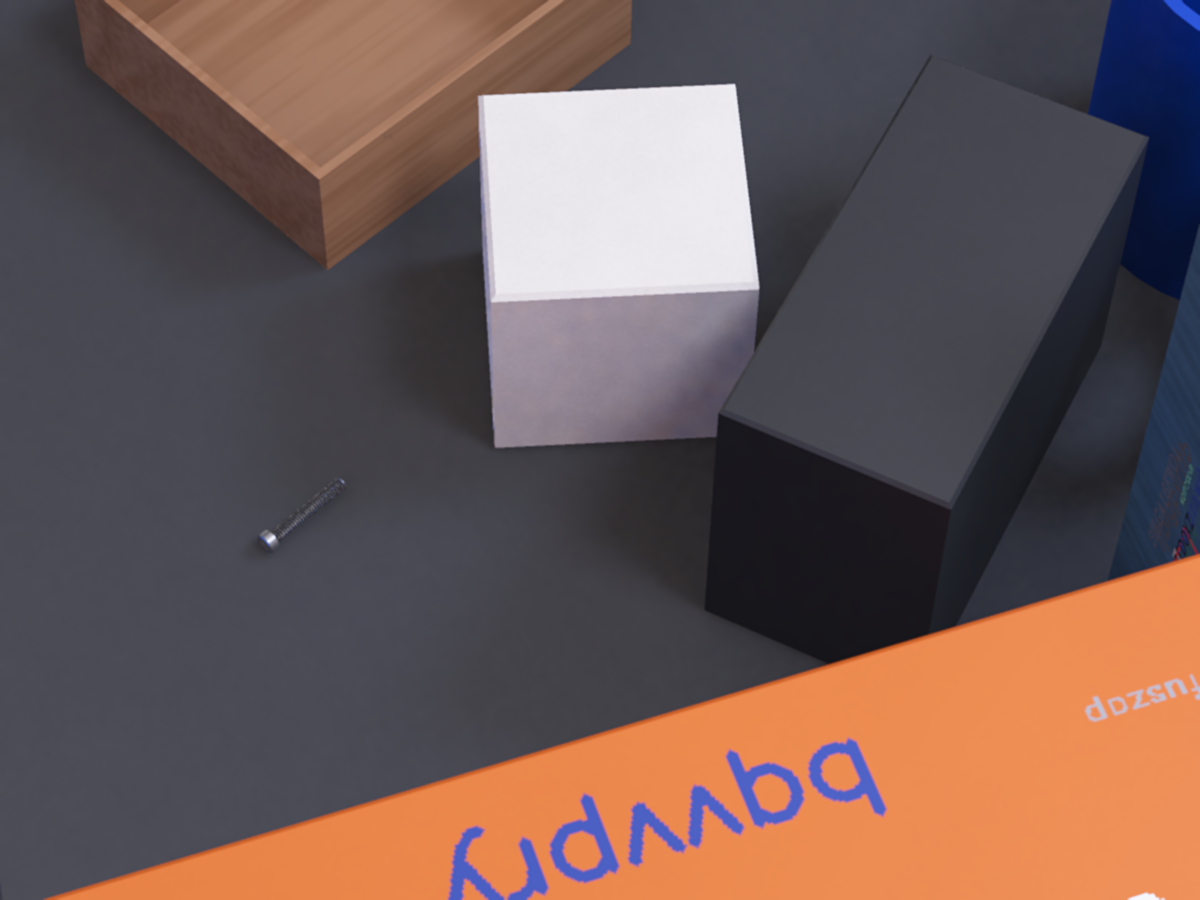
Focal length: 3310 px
Operator: Estimate, in the real 3D scene, the distance from the box located at 918,368 to the surface at 61,740.
Robot: Looks like 185 millimeters.
Operator: For the log: distance between the block located at 615,262 and the surface at 112,826?
Robot: approx 148 millimeters
Operator: Depth to the block located at 615,262, please.
Robot: It's about 658 millimeters away.
Operator: camera to the surface at 228,894 longer than camera to the surface at 925,482?
Robot: no
Operator: Depth reading at the box located at 918,368?
Robot: Approximately 622 millimeters.
Operator: Please tell me the depth of the surface at 61,740 as seen from the camera.
Robot: Roughly 656 millimeters.
Operator: How much farther from the camera is the surface at 343,110 than the surface at 112,826?
Robot: Depth difference is 99 millimeters.
